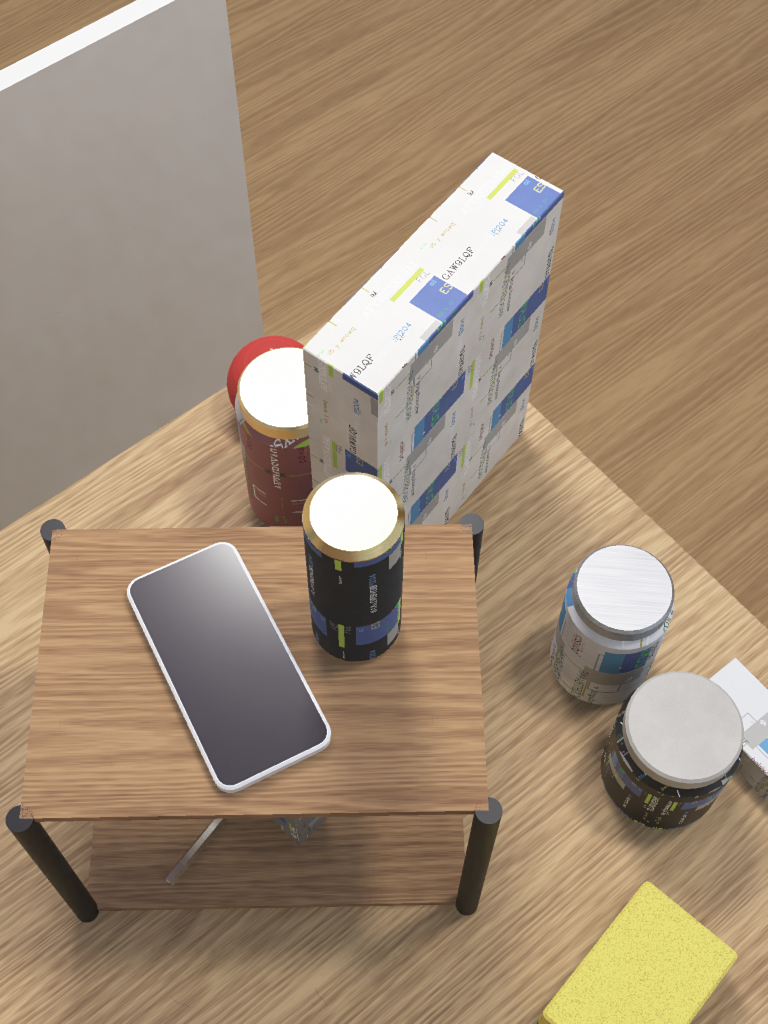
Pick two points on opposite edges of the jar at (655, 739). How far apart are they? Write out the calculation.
Real size ~ 8.3 cm
Endpoints: (618, 714), (724, 785)
Apparent size = sqrt((724 - 618)**2 + (785 - 714)**2) = 128 px
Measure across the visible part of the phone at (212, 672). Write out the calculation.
Real size ~ 7.1 cm
Endpoints: (172, 692), (282, 638)
Apparent size = sqrt((282 - 172)**2 + (692 - 638)**2) = 123 px
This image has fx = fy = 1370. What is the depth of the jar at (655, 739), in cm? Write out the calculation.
Distance = focal length * real size / apparent size = 1370 * 8.3 / 128 = 88.8 cm
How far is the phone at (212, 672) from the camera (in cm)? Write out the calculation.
Distance = focal length * real size / apparent size = 1370 * 7.1 / 123 = 79.1 cm
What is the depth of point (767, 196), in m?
2.257
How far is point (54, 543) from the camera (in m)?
0.844
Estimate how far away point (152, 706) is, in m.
0.791
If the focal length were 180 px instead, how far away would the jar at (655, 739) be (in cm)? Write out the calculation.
Distance = focal length * real size / apparent size = 180 * 8.3 / 128 = 11.7 cm
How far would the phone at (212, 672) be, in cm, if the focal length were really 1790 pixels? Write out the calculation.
Distance = focal length * real size / apparent size = 1790 * 7.1 / 123 = 103.3 cm
